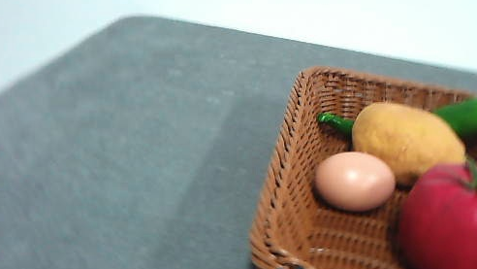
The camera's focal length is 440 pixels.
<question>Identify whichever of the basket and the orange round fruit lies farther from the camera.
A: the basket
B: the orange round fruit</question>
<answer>B</answer>
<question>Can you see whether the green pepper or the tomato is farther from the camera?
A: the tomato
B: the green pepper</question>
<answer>B</answer>
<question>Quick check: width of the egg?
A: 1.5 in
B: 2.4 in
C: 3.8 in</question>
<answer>B</answer>
